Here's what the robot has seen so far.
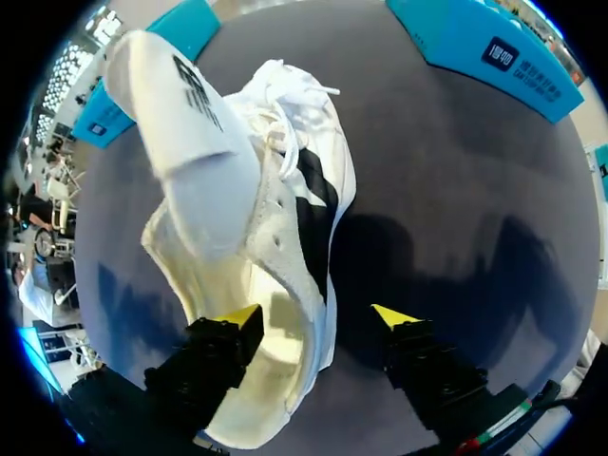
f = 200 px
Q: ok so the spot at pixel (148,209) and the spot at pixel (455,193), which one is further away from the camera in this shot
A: The spot at pixel (148,209)
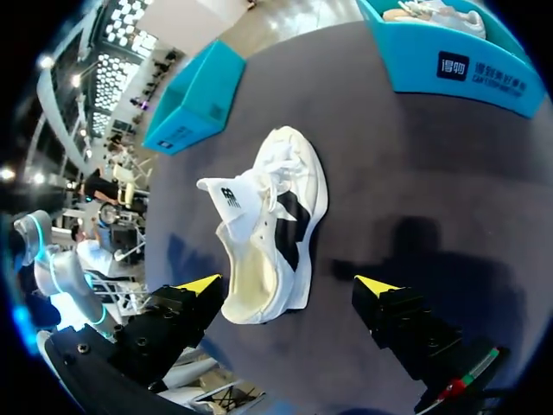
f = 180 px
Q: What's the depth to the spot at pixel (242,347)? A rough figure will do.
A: 12 inches
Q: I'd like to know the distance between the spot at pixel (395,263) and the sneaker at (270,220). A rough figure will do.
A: 7 inches
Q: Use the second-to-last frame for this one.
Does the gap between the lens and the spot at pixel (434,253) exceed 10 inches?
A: No
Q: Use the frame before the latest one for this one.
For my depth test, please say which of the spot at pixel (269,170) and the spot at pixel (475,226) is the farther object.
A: The spot at pixel (475,226)
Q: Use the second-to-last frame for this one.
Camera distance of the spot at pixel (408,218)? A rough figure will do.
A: 6 inches
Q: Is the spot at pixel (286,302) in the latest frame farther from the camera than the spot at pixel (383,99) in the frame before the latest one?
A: Yes
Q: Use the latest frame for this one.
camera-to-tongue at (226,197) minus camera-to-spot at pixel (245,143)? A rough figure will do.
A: -9 inches
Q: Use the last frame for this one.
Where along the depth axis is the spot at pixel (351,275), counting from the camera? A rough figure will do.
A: 9 inches
